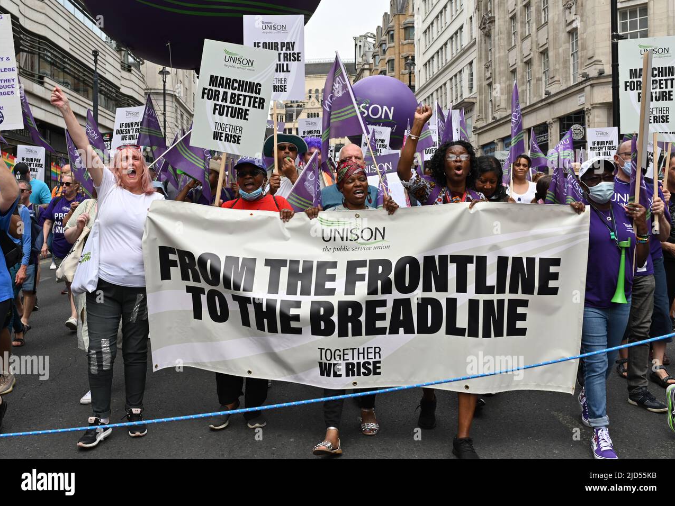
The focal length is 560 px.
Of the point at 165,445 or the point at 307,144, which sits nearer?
the point at 165,445

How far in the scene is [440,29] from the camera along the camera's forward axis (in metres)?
55.0

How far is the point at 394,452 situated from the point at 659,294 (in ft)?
9.93

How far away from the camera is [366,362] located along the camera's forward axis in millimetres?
3716

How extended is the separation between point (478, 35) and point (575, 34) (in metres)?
14.6

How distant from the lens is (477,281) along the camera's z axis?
3.73m

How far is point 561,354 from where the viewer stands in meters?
3.70

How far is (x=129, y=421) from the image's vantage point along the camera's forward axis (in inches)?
160

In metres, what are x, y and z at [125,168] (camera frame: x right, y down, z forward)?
(-1.52, -0.61, 3.98)

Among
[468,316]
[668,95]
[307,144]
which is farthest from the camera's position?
[307,144]

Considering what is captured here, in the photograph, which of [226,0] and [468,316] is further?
[226,0]

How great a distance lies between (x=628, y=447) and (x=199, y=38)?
580 cm

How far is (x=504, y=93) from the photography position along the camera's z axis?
120 feet

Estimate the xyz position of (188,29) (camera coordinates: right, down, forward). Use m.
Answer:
(-1.67, -2.51, 6.25)

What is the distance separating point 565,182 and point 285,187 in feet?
9.76

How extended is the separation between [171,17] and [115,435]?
4433 millimetres

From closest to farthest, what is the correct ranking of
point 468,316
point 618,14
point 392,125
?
1. point 468,316
2. point 392,125
3. point 618,14

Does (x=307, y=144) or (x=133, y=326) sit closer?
(x=133, y=326)

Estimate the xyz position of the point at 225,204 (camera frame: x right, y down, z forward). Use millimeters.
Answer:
(-863, -374, 4295)

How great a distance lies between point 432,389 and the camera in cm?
408

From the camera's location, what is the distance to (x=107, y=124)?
35.5 meters

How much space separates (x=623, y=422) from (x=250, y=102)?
12.4 ft

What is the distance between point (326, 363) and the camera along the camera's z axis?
3.74m
